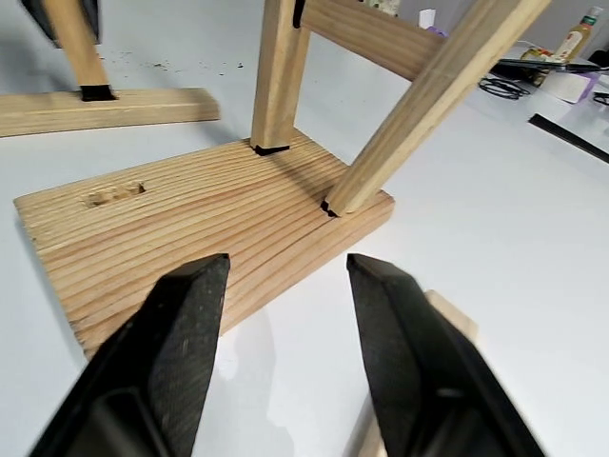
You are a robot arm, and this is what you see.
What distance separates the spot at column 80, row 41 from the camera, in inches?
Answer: approximately 8.9 in
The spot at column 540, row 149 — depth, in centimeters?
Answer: approximately 43.6 cm
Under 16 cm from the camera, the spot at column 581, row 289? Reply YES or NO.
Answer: NO
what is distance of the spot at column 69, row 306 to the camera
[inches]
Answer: approximately 5.2 in
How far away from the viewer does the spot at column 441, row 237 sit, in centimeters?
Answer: approximately 25.4 cm
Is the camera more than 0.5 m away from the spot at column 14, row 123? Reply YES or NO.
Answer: NO
